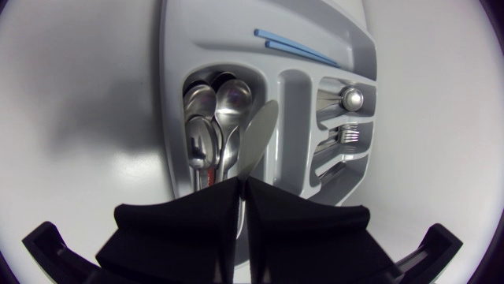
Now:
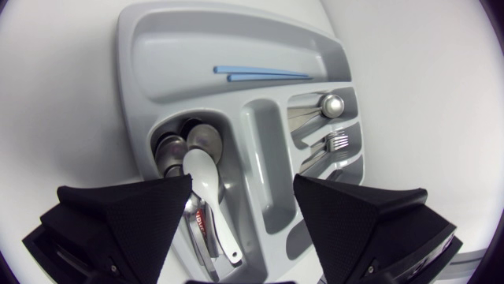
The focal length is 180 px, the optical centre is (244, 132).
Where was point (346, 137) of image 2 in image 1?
[357, 133]
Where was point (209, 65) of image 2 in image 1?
[251, 25]
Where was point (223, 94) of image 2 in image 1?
[264, 55]
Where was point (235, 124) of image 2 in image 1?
[270, 87]
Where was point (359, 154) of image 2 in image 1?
[366, 152]
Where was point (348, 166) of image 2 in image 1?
[352, 162]
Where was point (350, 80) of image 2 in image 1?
[374, 79]
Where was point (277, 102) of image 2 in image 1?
[311, 78]
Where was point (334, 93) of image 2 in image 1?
[356, 87]
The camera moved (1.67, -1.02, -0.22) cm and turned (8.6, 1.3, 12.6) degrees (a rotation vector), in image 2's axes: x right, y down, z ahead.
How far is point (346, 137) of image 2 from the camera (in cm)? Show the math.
In image 1: (357, 133)
Lens distortion: too large to triangulate
Depth by eye: about 31.3 cm
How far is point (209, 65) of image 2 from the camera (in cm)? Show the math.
In image 1: (251, 25)
Lens distortion: too large to triangulate
Depth by eye: about 16.1 cm
